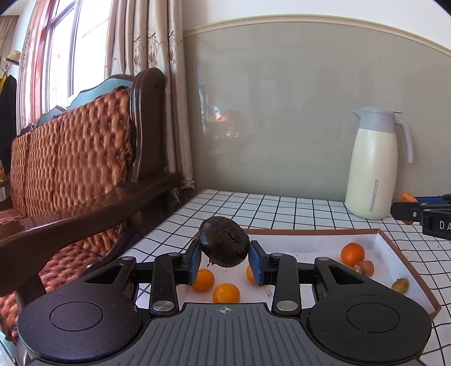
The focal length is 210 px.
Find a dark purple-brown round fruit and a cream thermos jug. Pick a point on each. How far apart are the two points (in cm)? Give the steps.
Dark purple-brown round fruit: at (223, 240), depth ≈ 13.9 cm
Cream thermos jug: at (373, 171), depth ≈ 40.0 cm
Difference in the image plane ≈ 35.4 cm
Depth difference = 40.0 - 13.9 = 26.1 cm
Total distance = sqrt(difference in the image plane^2 + depth difference^2) = sqrt(35.4^2 + 26.1^2) = 44.0 cm
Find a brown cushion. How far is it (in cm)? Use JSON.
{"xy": [66, 265], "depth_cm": 51.0}
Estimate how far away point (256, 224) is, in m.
0.46
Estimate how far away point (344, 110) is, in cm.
50.1
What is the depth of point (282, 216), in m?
0.49
